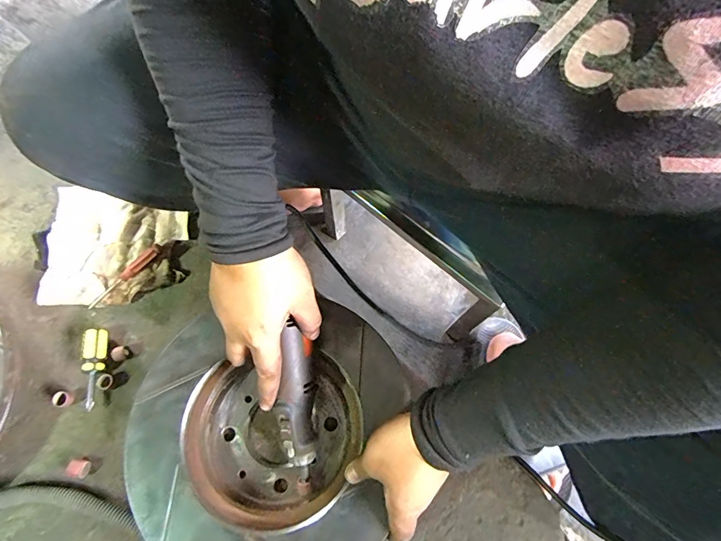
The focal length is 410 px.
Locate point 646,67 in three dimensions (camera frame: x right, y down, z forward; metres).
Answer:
(0.088, -0.062, 0.126)

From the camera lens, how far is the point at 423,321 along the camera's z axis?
2.263 feet

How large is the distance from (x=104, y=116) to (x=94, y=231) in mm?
205

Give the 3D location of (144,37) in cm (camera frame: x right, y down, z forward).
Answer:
(-13.6, -14.6, 25.6)

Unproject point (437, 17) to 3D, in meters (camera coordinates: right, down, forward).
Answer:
(0.028, -0.090, 0.146)

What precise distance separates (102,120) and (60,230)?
21.9 centimetres

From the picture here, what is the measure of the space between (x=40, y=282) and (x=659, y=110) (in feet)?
1.764

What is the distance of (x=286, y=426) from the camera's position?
352mm

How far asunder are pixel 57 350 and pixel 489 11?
50.3 cm

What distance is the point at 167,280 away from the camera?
456mm

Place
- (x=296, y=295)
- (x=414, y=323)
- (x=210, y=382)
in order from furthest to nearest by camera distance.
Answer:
(x=414, y=323) → (x=210, y=382) → (x=296, y=295)

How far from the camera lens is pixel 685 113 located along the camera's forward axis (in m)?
0.128

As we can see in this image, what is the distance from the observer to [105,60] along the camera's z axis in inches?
12.28

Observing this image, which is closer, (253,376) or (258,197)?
(258,197)

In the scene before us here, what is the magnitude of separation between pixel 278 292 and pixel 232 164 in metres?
0.097

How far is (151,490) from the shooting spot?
349mm

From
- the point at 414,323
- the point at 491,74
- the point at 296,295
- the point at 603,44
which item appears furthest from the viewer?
the point at 414,323

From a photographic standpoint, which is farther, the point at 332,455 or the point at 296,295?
the point at 332,455

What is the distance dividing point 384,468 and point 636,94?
27.4cm

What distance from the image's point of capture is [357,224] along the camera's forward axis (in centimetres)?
75.2

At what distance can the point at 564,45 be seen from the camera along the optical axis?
0.462ft

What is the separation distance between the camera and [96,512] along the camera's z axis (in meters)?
0.384

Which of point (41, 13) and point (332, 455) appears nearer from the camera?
point (332, 455)
